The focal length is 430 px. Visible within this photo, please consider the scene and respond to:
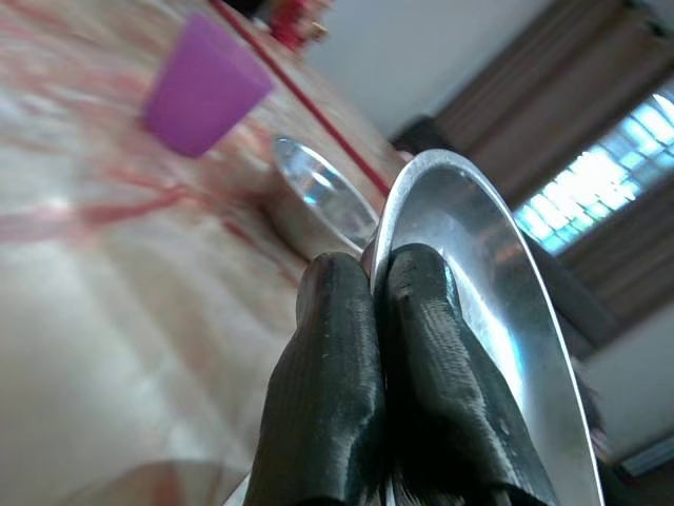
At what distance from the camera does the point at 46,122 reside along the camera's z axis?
0.227 metres

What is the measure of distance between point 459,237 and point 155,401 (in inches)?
5.88

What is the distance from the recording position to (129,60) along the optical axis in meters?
0.352

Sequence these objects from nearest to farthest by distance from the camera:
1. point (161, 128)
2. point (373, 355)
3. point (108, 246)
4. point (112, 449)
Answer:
point (373, 355) → point (112, 449) → point (108, 246) → point (161, 128)

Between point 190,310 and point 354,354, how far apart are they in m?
0.167

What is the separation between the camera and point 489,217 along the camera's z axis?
8.01 inches

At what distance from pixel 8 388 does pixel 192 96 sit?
7.03 inches

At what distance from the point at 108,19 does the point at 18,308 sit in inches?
13.74

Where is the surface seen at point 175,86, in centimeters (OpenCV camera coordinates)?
(-9.8, -9.8, 24.7)

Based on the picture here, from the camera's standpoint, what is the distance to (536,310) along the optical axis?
22.6 cm

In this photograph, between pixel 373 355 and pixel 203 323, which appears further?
pixel 203 323

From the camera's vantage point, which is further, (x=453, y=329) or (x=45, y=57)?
(x=45, y=57)

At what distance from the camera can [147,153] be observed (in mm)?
276

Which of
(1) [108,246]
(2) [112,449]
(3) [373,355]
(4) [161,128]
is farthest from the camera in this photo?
(4) [161,128]

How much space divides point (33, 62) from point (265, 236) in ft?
0.582

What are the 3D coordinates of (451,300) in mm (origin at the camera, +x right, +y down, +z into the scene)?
(20, 9, 76)

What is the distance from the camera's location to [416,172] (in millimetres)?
131

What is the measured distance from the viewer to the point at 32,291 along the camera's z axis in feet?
0.511

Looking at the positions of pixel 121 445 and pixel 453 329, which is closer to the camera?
pixel 453 329

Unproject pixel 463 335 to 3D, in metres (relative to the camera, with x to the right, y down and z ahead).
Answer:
(0.019, 0.013, 0.066)

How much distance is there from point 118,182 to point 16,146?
0.048 metres

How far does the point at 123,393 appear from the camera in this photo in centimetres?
15.4

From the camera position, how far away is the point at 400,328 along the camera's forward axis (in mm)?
70
